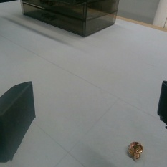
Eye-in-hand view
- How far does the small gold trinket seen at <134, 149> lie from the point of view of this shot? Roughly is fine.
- 14 cm.
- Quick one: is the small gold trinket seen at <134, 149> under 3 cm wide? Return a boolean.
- True
